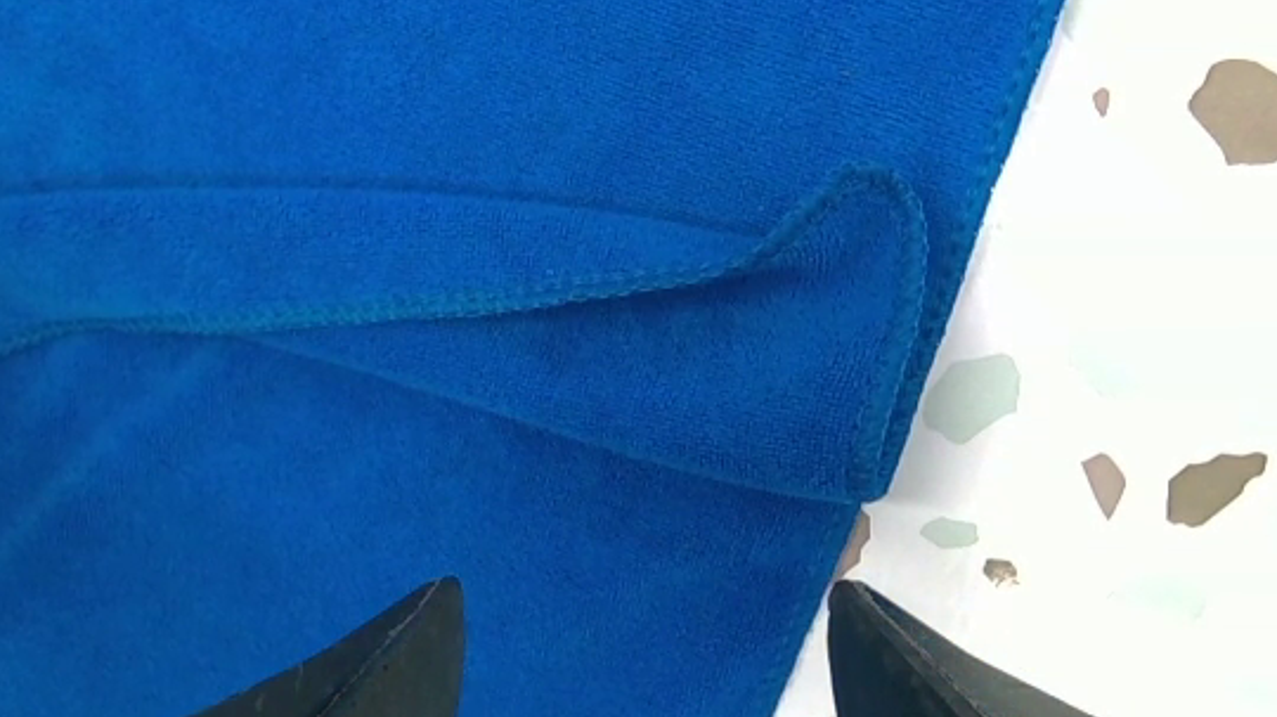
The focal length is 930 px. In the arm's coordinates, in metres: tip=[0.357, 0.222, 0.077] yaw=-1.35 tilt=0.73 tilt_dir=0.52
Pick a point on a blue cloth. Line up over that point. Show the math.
Blue cloth: pixel (341, 259)
Going straight down, the gripper lands at: (716, 523)
Error right in the image: about -0.085 m
Error up in the image: about 0.058 m
Image right, in the arm's axes = (cos(yaw), sin(yaw)) = (cos(-1.35), sin(-1.35)) = (0.219, -0.976)
Image up, in the arm's axes = (-sin(yaw), cos(yaw)) = (0.976, 0.219)
Move = error right * image right + error up * image up = -0.085 * (0.219, -0.976) + 0.058 * (0.976, 0.219) = (0.038, 0.096) m
Target = tip + move = (0.357, 0.222) + (0.038, 0.096) = (0.395, 0.318) m
Distance to move = sqrt(0.038^2 + 0.096^2) = 0.103 m
Lined up before the move (within 0.02 m)? 0.103 >= 0.02, so no
